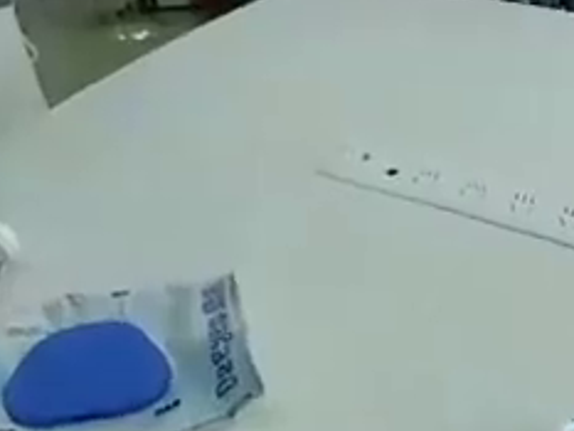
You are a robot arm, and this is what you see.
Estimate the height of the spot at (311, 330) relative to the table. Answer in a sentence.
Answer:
It's 0.0 cm up.
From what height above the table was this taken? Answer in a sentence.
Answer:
The camera is at 24.5 cm.
